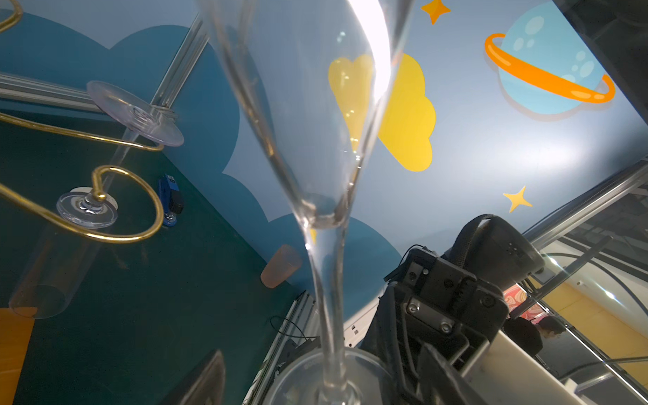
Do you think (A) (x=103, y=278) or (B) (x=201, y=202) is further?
(B) (x=201, y=202)

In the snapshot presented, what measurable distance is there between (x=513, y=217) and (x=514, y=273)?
570mm

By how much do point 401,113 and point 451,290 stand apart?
572mm

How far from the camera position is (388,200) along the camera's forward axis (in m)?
0.70

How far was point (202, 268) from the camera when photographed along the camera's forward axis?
1.804 ft

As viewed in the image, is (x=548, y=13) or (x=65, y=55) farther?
(x=548, y=13)

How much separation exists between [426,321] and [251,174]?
0.69 meters

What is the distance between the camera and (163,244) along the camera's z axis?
20.30 inches

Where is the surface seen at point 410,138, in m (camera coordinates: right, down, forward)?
(0.235, -0.159, 0.659)

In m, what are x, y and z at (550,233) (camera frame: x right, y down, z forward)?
(0.585, 0.076, 0.612)

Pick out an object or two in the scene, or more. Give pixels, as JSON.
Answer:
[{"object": "stem", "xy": [328, 317]}]

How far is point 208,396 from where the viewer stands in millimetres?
69

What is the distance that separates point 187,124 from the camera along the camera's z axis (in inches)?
29.81

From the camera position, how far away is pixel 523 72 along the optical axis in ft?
1.95

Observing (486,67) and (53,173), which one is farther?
(486,67)

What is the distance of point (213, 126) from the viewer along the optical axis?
0.75 m

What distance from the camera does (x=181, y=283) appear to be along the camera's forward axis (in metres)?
0.49

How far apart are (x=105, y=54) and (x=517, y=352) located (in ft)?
2.78
